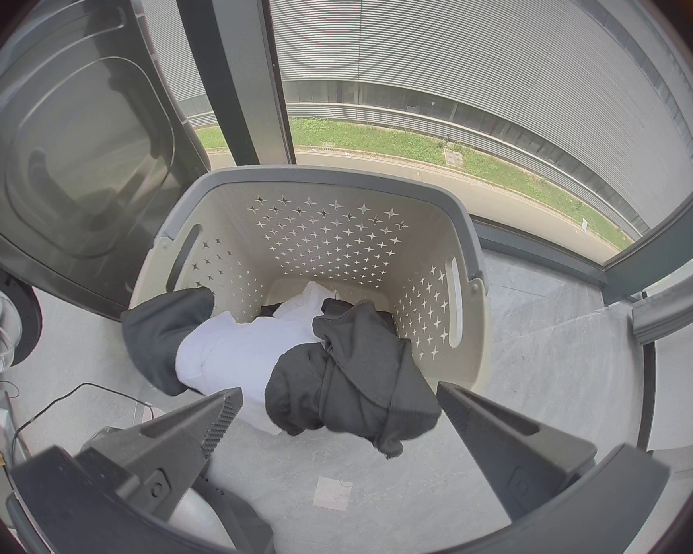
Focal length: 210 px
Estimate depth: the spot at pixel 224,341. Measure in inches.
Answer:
7.9 in.
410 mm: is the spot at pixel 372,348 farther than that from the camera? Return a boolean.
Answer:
False
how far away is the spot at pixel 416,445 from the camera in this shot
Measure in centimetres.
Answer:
39.2 cm.
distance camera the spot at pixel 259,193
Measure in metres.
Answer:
0.280 m.
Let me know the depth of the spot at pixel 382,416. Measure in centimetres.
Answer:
13.6 cm.
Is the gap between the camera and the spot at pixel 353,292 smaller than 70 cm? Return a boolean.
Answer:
True
